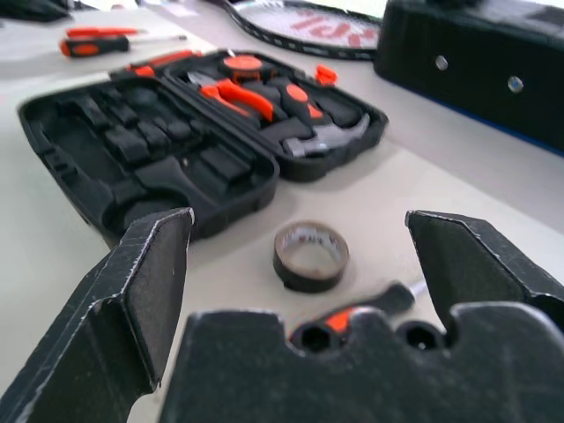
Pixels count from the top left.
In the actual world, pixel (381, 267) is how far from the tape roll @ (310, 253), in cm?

Roughly 5.0 centimetres in a straight line.

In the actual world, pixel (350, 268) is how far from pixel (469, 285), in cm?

Roughly 16.6 centimetres in a straight line.

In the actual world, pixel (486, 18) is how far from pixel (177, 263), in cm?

Roughly 45.6 centimetres in a straight line.

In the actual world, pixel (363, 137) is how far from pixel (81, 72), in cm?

Roughly 38.3 centimetres in a straight line.

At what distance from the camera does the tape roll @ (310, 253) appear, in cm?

I'd say 24.0 centimetres.

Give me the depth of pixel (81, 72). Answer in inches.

17.9 inches.

